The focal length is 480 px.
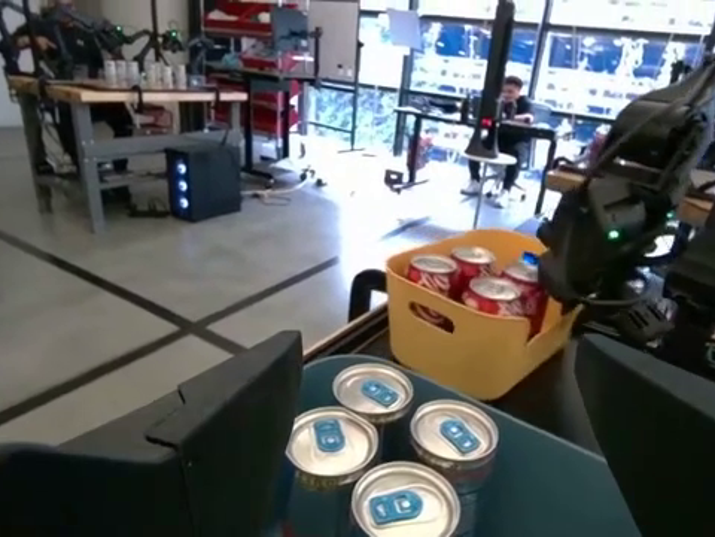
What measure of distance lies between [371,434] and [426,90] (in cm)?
419.9

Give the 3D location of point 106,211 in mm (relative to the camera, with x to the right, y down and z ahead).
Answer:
(-1731, -397, 3492)

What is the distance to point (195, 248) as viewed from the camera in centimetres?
300.8

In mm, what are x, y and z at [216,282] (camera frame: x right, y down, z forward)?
(-733, 75, 2609)

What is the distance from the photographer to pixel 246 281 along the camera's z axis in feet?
8.677

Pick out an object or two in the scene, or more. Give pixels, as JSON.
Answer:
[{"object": "person", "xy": [508, 103]}]

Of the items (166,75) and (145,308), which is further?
(166,75)

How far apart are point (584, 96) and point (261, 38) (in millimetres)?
2581

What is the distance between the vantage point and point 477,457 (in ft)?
0.880

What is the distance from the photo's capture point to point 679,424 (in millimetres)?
69

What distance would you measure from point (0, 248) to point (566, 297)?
10.456ft

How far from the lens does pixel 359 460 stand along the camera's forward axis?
0.850 feet

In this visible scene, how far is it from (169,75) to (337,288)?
1784mm

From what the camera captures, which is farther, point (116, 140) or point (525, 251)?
point (116, 140)

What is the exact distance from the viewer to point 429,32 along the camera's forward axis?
396.4 centimetres

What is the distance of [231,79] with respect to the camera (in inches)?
155.44

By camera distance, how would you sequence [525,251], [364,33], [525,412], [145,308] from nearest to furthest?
1. [525,412]
2. [525,251]
3. [145,308]
4. [364,33]

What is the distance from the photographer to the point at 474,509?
27.8 centimetres
